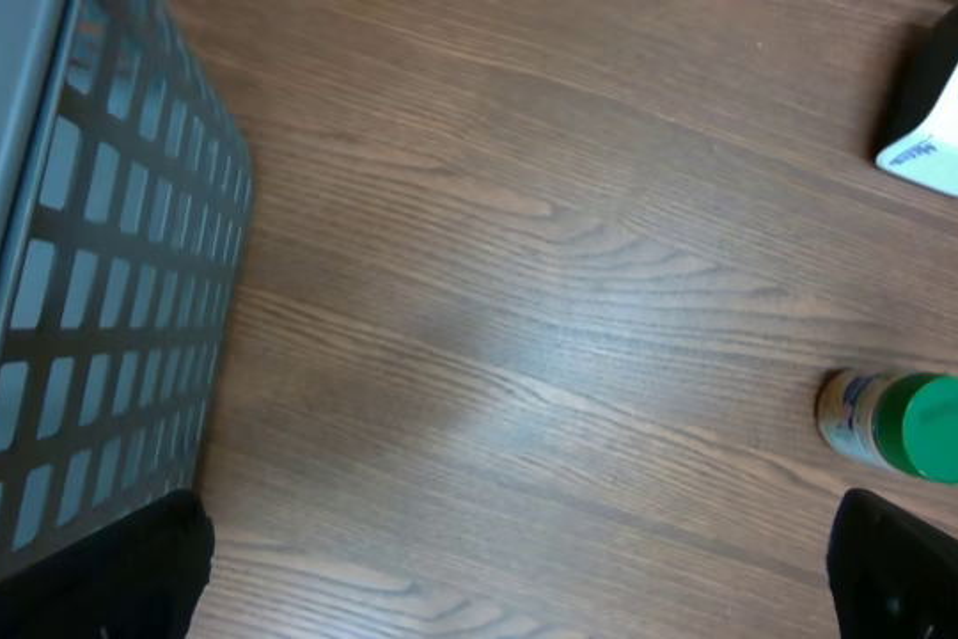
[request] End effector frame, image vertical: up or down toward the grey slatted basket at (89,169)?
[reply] Head up to aim at the grey slatted basket.
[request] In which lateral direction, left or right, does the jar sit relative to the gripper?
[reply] Right, I think.
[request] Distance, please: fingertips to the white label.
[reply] 38.5 cm in a straight line.
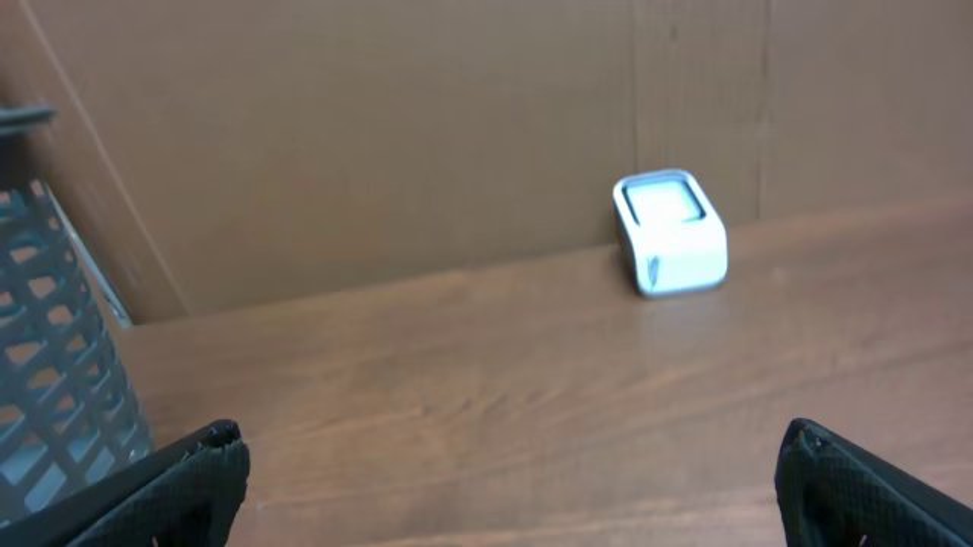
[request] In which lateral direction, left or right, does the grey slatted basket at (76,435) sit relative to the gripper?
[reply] Left, I think.
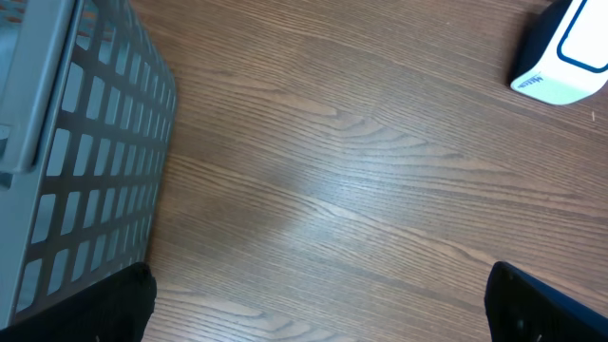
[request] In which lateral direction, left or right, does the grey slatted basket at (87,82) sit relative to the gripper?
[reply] Left, I think.
